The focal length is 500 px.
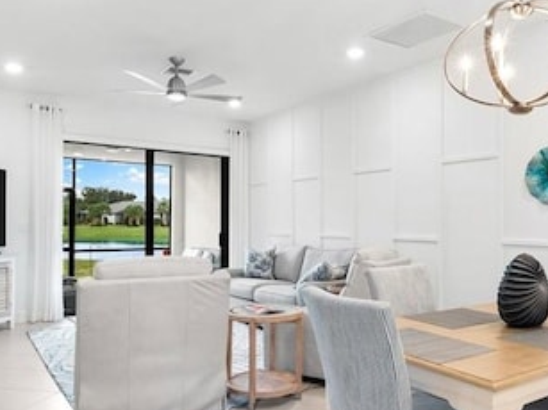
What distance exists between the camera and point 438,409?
6.21 ft

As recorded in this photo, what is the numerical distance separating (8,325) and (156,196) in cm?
239

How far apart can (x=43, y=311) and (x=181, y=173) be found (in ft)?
8.47

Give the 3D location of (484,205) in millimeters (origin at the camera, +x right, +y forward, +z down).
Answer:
(1811, 4122, 10)

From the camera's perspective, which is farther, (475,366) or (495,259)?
(495,259)

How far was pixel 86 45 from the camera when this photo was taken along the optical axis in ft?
15.2

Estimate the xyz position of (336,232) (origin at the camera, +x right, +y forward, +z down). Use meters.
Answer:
(0.77, 5.94, 0.33)

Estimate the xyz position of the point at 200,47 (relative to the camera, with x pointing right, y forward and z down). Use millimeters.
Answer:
(-604, 4529, -1367)

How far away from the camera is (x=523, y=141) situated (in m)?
3.80

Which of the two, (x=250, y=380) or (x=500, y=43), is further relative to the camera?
(x=250, y=380)

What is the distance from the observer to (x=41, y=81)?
5.86 m

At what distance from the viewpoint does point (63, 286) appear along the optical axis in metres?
6.70

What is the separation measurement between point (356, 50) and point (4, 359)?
4.13 metres

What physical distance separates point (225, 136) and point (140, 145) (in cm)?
124

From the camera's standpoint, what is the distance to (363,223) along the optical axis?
5531 millimetres

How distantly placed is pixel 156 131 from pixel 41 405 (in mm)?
4272

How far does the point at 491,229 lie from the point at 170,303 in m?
2.70

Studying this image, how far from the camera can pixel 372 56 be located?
15.2 ft

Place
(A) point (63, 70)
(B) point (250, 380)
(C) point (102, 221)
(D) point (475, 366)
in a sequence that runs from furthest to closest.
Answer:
1. (C) point (102, 221)
2. (A) point (63, 70)
3. (B) point (250, 380)
4. (D) point (475, 366)

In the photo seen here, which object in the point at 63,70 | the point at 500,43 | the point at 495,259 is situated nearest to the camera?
the point at 500,43

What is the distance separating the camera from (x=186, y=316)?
2870 mm

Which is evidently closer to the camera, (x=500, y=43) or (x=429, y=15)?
(x=500, y=43)

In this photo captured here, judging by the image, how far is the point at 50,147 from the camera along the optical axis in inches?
252
